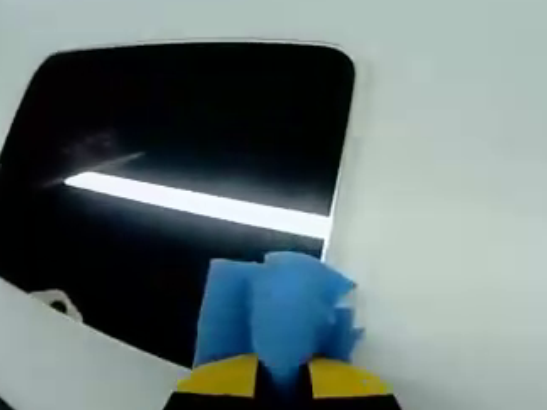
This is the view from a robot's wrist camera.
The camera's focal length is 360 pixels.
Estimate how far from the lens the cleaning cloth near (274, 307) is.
10.9 centimetres

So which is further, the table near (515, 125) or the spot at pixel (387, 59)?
The spot at pixel (387, 59)

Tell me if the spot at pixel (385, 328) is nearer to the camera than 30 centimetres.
Yes

